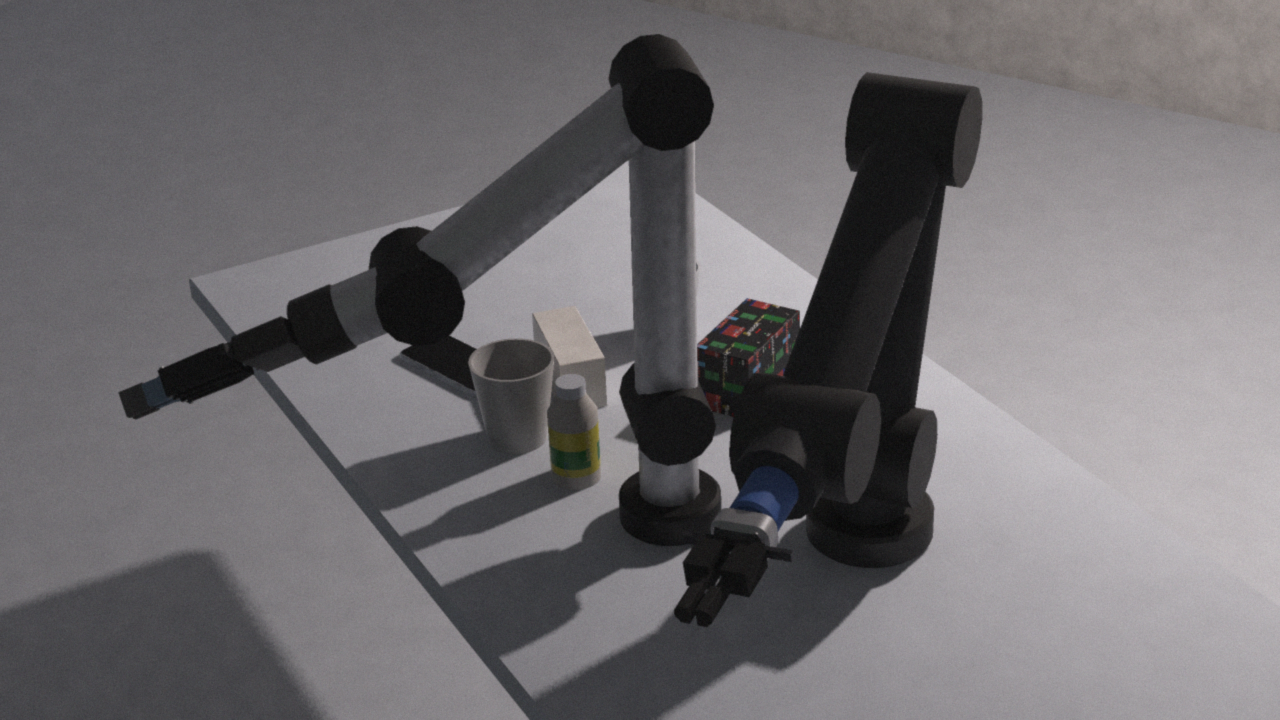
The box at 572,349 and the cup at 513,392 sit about 0.14 m from each other.
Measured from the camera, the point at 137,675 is 2.90 m away.
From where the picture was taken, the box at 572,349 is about 2.21 m away.
